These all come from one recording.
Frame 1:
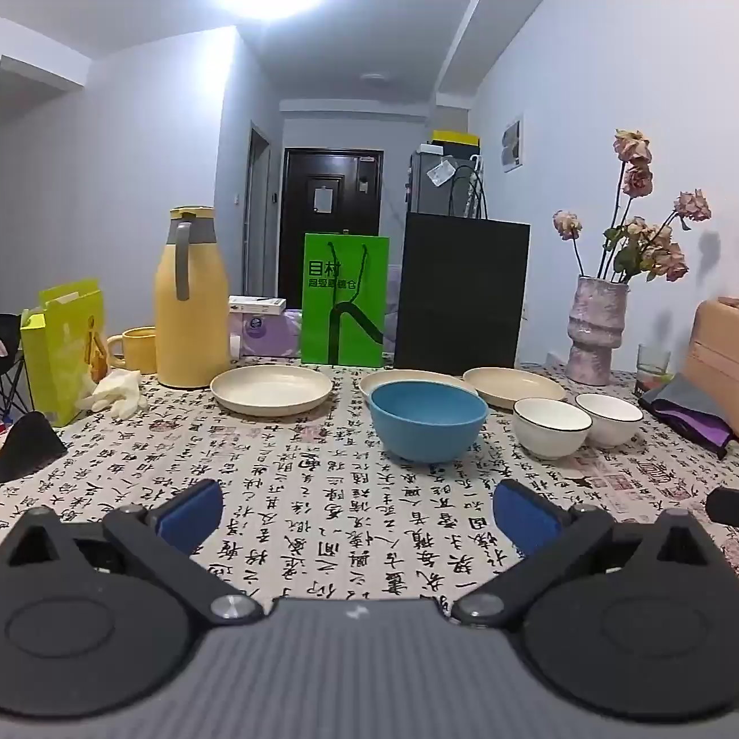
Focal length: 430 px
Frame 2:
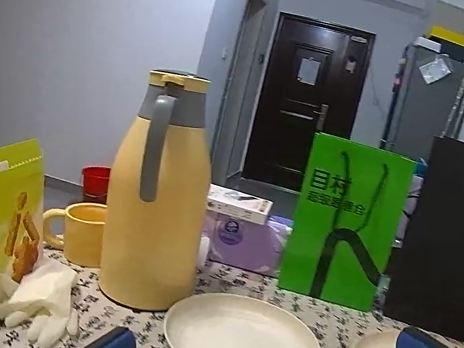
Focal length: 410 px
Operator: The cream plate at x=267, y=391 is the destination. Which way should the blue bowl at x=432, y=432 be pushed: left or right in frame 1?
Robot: left
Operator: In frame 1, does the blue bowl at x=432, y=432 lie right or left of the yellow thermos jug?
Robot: right
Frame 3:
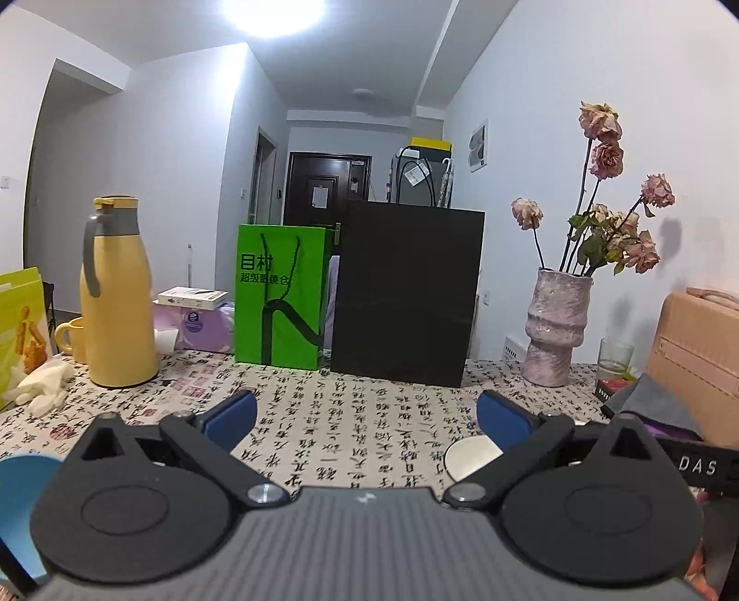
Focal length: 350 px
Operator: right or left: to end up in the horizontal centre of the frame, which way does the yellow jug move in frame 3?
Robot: right
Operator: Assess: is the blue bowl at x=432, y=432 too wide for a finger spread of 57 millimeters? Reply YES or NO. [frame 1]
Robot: YES
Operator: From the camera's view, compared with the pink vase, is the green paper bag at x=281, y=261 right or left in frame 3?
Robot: left
